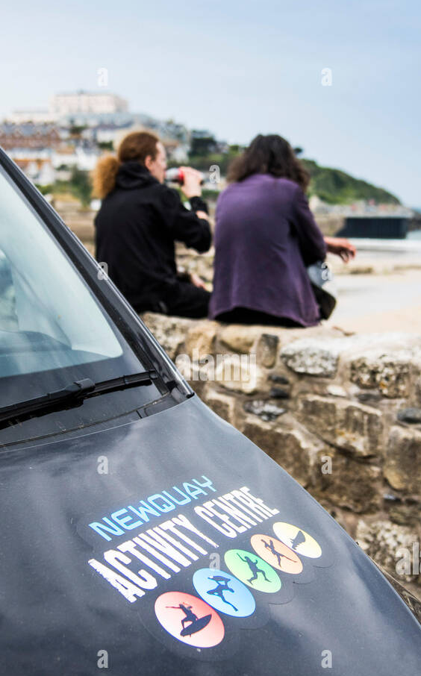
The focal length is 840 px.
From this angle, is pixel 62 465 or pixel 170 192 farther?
pixel 170 192

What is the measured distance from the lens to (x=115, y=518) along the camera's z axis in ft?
4.36

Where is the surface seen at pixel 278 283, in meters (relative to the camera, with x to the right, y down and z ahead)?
(0.36, -0.28, 4.47)

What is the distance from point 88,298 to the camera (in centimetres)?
184

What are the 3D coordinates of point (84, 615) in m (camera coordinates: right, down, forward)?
(-0.17, 0.38, 1.11)

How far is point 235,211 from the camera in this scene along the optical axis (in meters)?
4.69

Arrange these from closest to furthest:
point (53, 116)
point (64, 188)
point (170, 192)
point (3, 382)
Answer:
point (3, 382) → point (170, 192) → point (64, 188) → point (53, 116)

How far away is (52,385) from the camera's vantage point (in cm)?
156

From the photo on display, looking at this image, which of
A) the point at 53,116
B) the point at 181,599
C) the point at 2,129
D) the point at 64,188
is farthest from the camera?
the point at 53,116

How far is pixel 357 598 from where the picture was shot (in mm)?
1383

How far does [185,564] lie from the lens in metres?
1.30

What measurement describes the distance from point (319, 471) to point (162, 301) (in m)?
1.78

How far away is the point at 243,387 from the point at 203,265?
7677 millimetres

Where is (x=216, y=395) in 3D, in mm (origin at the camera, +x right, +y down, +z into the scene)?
(32, 292, 4217)

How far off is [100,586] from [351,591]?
1.52 feet

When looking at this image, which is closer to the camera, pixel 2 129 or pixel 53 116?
pixel 2 129

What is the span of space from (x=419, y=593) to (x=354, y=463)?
2.02 ft

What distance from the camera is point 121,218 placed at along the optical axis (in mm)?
5218

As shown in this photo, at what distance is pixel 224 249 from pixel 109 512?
352 centimetres

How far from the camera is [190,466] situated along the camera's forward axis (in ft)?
5.10

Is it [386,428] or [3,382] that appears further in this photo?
[386,428]

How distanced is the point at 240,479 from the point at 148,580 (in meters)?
0.41

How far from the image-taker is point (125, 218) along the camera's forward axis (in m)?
5.21
